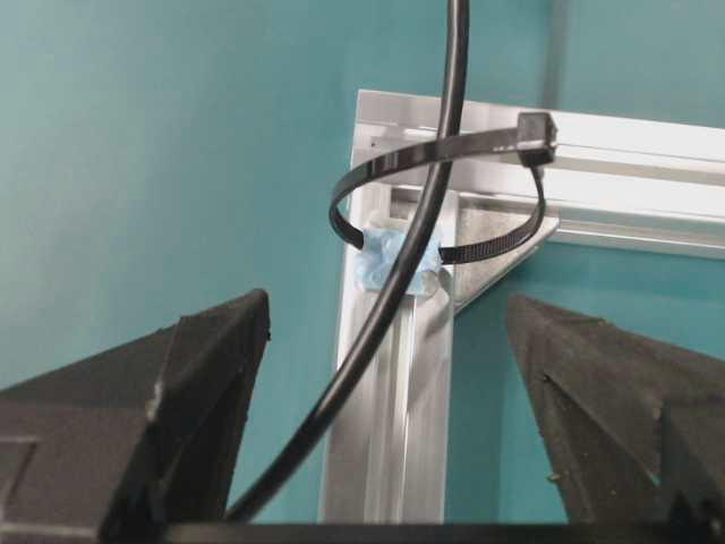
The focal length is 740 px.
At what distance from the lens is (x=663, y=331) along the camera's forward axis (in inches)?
8.48

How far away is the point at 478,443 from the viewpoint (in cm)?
20.4

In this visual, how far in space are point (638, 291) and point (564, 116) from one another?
58 millimetres

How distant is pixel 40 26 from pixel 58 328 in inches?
3.84

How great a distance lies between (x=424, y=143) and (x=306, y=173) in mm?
93

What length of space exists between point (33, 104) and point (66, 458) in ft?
0.588

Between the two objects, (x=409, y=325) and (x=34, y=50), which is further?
(x=34, y=50)

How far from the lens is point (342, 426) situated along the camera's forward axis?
0.577ft

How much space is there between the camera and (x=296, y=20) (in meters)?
0.235

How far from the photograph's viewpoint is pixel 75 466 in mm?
73

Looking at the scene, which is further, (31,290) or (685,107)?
(685,107)

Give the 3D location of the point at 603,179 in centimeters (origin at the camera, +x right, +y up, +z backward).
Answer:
(6.6, 2.7, -19.7)

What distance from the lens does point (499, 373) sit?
0.686 ft

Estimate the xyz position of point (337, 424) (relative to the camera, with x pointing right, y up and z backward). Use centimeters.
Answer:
(-0.5, -3.4, -17.6)

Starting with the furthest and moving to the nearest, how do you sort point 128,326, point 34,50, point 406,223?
point 34,50 → point 128,326 → point 406,223

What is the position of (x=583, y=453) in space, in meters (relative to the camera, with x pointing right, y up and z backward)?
(0.038, -0.029, -0.123)

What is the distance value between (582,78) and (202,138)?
0.121 m

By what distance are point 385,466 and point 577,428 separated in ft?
0.211

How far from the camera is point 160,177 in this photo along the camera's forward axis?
0.219m

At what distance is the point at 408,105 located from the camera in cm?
19.7

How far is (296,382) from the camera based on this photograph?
0.205 meters

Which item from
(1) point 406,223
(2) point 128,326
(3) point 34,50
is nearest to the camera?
(1) point 406,223

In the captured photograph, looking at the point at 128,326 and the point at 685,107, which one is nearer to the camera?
the point at 128,326
